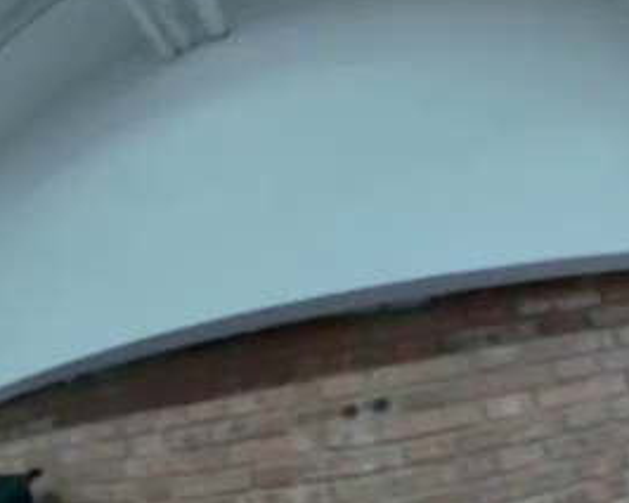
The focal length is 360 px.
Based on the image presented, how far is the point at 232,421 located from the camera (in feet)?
2.734

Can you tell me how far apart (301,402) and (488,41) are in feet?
4.051

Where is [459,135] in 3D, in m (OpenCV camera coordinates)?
(0.336, -0.308, 0.871)

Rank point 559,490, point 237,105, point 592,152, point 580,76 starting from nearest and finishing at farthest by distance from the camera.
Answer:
1. point 559,490
2. point 592,152
3. point 580,76
4. point 237,105

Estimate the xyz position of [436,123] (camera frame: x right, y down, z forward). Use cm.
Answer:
(28.6, -34.3, 91.6)

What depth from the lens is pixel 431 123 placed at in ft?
3.020

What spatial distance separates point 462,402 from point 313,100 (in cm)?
93.2

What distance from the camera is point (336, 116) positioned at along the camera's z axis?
3.399 ft

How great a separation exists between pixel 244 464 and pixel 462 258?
668 mm

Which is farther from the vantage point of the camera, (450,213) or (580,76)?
(580,76)

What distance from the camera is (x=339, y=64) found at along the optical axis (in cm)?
118.7

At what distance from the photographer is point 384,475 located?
0.639 metres

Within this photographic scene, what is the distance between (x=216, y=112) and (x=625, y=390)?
4.619 feet

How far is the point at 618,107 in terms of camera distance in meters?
0.805

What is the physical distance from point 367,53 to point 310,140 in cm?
42.5

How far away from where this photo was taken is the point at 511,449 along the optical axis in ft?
1.844

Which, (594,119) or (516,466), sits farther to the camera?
(594,119)

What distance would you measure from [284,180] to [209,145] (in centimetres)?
33.5

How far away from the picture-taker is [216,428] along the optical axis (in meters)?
0.841

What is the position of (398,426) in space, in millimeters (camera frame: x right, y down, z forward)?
(155, 363, 682)

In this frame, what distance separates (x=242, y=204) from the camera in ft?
3.170

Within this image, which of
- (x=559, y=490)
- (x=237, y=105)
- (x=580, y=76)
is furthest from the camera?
(x=237, y=105)
